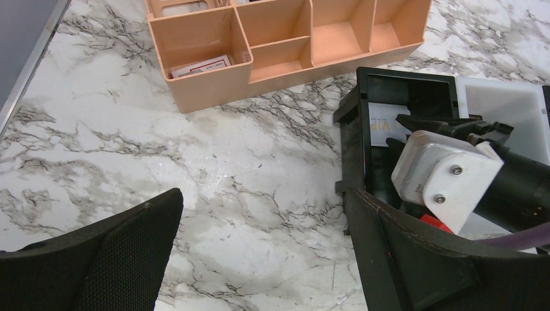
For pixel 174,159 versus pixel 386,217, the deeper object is pixel 174,159.
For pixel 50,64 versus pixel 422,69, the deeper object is pixel 422,69.
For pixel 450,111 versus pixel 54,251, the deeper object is pixel 450,111.
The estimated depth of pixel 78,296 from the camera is 7 centimeters.
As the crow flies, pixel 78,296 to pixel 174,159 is 27 centimeters.
